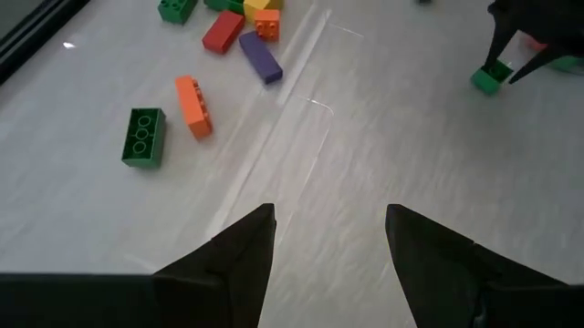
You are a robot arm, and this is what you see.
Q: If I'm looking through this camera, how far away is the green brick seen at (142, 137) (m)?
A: 0.32 m
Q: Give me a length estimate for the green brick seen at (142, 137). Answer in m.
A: 0.07 m
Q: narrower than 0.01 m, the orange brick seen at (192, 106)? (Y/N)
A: N
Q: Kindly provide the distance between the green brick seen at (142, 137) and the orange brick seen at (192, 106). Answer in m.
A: 0.07 m
